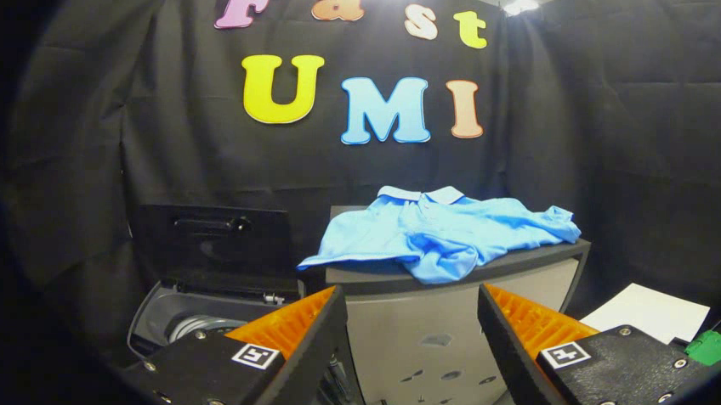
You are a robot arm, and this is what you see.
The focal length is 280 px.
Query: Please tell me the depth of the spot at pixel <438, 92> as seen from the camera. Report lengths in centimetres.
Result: about 105.7 cm
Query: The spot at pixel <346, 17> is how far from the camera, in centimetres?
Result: about 92.7 cm
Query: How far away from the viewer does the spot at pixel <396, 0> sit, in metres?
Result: about 0.946 m
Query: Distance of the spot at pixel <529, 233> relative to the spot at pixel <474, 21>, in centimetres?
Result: about 134.2 cm
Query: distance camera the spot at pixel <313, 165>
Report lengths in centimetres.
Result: about 103.7 cm
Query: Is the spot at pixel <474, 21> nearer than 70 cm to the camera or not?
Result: no
